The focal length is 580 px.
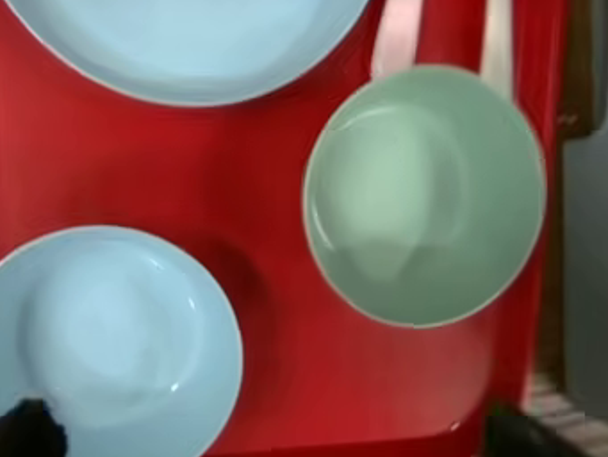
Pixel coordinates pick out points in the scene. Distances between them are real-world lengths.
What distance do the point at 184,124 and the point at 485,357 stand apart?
0.704 feet

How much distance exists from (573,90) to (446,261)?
124 millimetres

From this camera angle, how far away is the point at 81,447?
265 millimetres

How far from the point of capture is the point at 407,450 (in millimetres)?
329

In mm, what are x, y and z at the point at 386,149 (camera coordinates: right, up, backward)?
(42, 41, -304)

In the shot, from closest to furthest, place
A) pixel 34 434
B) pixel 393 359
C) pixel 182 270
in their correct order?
pixel 34 434, pixel 182 270, pixel 393 359

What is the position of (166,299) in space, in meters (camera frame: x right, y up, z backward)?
(-0.068, -0.035, -0.283)

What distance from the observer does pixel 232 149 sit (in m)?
0.287

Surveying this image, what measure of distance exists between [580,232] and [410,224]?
103mm

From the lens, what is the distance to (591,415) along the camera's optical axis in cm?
34.5

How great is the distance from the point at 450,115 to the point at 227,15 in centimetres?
12.1

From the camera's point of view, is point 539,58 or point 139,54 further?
point 539,58

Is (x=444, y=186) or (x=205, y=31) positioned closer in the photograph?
(x=205, y=31)

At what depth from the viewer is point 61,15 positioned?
0.254 metres

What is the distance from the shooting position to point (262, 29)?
0.280 meters

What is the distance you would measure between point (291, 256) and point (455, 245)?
8.8 cm

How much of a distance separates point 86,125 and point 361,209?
143 mm

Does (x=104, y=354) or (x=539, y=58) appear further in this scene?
(x=539, y=58)

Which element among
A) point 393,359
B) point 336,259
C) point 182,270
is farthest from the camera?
point 393,359

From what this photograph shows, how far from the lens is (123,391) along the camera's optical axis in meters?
0.286

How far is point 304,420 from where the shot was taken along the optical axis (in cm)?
31.5

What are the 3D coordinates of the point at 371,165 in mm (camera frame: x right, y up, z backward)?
(35, 33, -304)

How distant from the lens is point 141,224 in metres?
0.281
